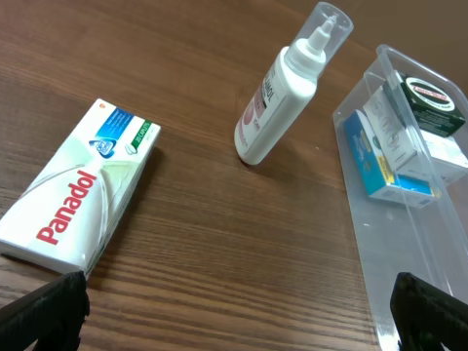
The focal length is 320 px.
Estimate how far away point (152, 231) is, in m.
0.224
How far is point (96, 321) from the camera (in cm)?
18.0
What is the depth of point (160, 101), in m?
0.297
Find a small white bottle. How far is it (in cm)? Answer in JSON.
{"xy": [285, 93], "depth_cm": 23.3}
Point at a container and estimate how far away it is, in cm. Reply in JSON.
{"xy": [448, 240], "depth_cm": 21.4}
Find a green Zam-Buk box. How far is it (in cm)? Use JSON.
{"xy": [439, 116], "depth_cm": 31.4}
